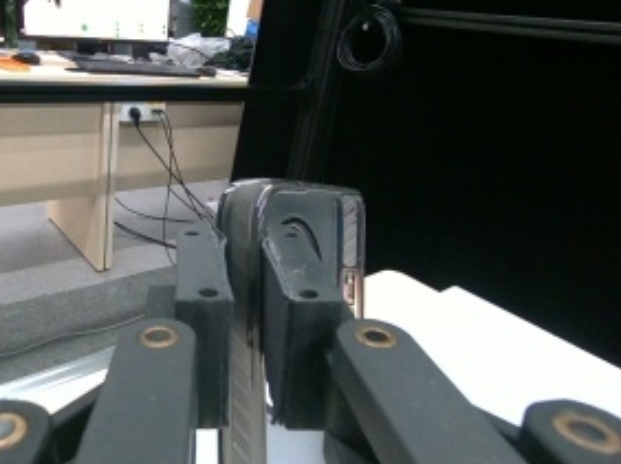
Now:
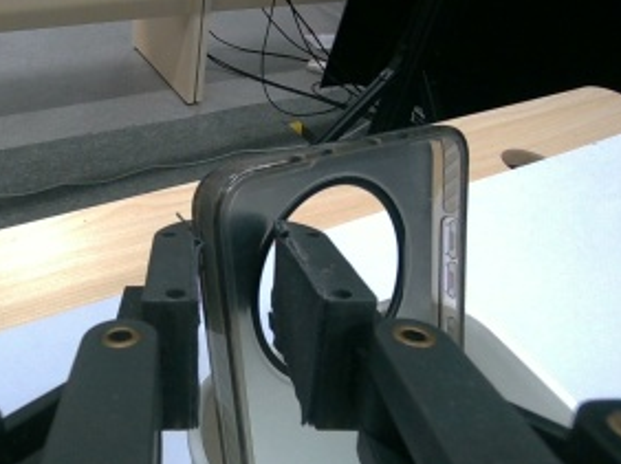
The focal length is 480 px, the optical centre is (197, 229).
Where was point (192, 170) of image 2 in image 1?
[100, 337]
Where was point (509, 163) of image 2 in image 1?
hidden
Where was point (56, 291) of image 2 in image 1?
out of view
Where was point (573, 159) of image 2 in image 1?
hidden
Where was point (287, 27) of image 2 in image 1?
[188, 198]
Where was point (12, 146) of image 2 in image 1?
out of view
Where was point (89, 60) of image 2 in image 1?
[4, 232]
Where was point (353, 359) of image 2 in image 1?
on the gripper
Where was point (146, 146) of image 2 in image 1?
[56, 314]
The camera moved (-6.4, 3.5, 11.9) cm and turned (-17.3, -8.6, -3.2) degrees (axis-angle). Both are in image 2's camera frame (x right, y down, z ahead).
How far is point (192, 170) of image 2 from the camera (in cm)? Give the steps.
Match in image 1: (100, 337)
Lens distortion: small
With the camera's turn undone = (100, 337) rotated by (17.3, 8.6, 3.2) degrees = (173, 186)
Disparity in x = 173 - 192 = -19 px
Pixels from centre = 173 - 197 = -24 px
Depth = (focal length × move right - pixels from centre × move ahead) / disparity = (480 × (-6.4) - (-24) × 11.9) / (-19) = (-3072 - (-285.6)) / (-19) = -2786.4 / (-19) = 146.7 cm
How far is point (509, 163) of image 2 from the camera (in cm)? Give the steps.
Match in image 1: hidden, so can't triangulate
Estimated depth ≈ 42.7 cm
